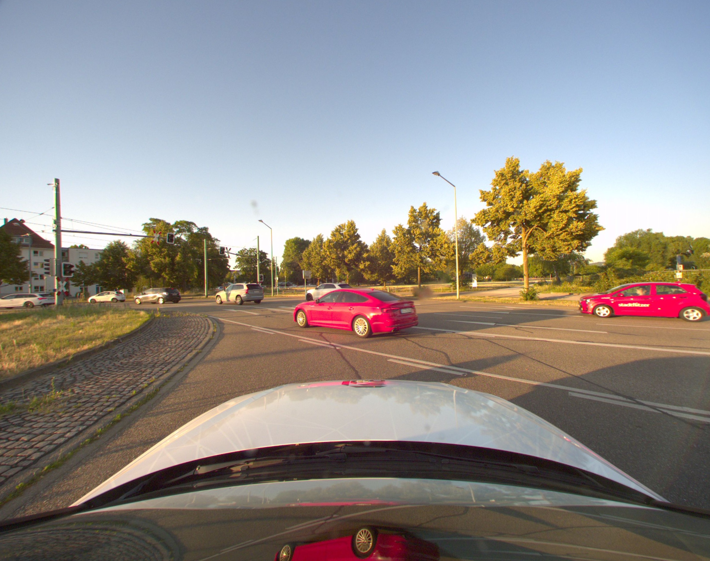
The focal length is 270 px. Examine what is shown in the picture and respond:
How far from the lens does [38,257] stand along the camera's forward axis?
6163 cm

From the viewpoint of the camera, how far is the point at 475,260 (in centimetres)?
2111

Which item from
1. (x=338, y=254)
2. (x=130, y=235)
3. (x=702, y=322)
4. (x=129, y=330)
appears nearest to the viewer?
(x=129, y=330)

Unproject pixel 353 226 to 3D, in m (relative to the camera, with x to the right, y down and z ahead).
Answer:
(-0.83, -6.57, 33.44)

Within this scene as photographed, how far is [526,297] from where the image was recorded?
1883 cm

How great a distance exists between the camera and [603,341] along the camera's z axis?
21.5 feet

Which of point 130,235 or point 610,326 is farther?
point 130,235

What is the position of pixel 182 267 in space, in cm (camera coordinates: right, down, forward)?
(-2753, -179, 4129)

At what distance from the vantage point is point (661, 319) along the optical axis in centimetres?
1020

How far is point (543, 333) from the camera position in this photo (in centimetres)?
781

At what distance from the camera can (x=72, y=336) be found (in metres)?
7.02

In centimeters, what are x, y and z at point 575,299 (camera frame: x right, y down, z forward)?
(1502, 144, 1851)

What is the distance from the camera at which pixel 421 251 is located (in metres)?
25.9

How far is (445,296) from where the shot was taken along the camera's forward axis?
25.8m

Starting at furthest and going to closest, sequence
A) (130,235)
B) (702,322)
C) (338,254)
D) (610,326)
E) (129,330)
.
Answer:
(338,254) > (130,235) > (702,322) > (610,326) > (129,330)

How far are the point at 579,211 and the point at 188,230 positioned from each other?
173ft

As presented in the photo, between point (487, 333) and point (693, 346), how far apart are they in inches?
167

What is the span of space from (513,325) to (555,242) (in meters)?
11.2

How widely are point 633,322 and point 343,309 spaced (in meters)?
10.6

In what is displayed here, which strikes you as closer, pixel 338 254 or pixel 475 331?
pixel 475 331

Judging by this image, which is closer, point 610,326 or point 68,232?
point 610,326

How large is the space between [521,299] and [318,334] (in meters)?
16.9

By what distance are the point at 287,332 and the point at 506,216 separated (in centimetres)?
1782
